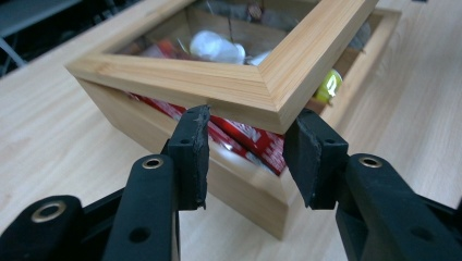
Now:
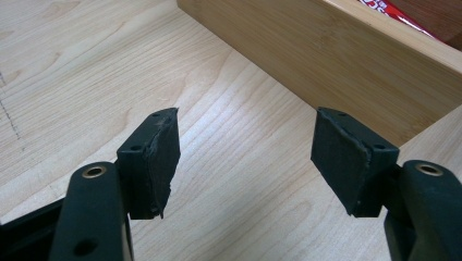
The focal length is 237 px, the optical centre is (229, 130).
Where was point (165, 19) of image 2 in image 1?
[101, 139]
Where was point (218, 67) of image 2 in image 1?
hidden
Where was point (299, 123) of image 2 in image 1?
[211, 220]
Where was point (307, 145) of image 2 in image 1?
[219, 241]
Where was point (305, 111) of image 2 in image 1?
[217, 207]
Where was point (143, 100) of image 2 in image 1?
hidden
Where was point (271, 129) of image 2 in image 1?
[188, 232]
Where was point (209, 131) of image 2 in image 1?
hidden
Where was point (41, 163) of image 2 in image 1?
out of view
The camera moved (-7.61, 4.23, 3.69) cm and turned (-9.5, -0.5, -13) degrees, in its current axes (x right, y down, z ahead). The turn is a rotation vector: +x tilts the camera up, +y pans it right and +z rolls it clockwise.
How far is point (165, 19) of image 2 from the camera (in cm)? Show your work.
In image 1: (101, 139)
Lens distortion: small
With the camera's turn undone = (101, 139) rotated by (9.5, 0.5, 13) degrees = (107, 71)
Disparity in x = 107 - 165 = -58 px
Pixels from centre = 107 - 229 = -122 px
Depth = (focal length × move right - pixels from centre × move ahead) / disparity = (237 × (-7.61) - (-122) × 3.69) / (-58) = (-1803.57 - (-450.18)) / (-58) = -1353.39 / (-58) = 23.3 cm
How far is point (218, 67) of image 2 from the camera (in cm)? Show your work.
In image 1: hidden, so can't triangulate
Estimated depth ≈ 19.6 cm
